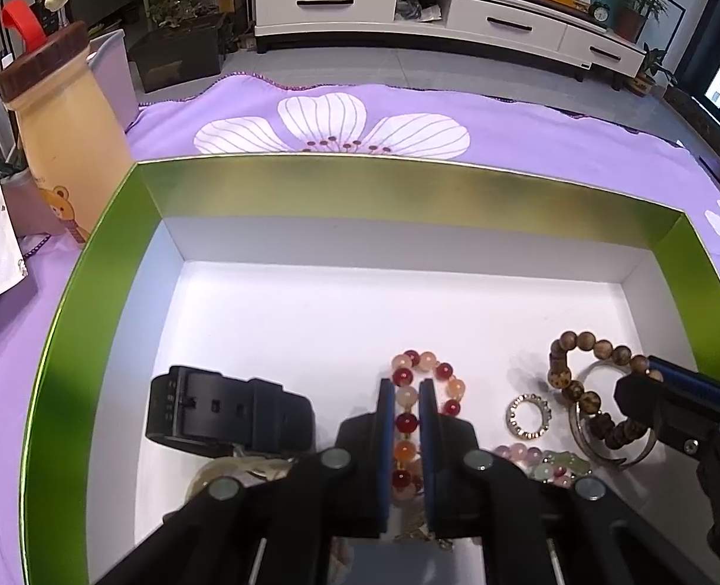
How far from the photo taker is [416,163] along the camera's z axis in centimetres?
13.2

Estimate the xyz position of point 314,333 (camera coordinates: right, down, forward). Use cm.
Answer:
(-2.2, 1.9, 17.1)

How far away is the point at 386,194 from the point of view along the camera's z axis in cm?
14.7

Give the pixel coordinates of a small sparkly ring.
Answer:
(529, 411)

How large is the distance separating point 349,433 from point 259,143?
23.4 cm

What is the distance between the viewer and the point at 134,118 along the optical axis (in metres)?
0.282

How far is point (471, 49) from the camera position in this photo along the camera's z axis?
54.96 inches

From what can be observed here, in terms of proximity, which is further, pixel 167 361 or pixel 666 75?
pixel 666 75

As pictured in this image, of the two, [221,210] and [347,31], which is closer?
[221,210]

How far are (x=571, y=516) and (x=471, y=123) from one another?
12.10 inches

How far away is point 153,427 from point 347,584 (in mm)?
98

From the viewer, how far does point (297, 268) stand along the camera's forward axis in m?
0.189

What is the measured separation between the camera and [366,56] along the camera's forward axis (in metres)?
1.345

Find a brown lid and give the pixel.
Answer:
(45, 61)

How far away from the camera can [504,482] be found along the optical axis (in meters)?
0.067

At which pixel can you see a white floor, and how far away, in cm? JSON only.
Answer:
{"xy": [298, 324], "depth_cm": 17.4}

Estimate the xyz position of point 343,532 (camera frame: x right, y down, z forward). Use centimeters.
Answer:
(-0.5, 5.3, 6.8)

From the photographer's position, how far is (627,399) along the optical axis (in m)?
0.101

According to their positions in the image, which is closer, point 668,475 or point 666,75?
point 668,475

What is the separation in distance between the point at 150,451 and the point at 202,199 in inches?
4.61

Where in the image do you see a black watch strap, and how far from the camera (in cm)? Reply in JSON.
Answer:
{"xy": [226, 411], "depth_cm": 9.0}
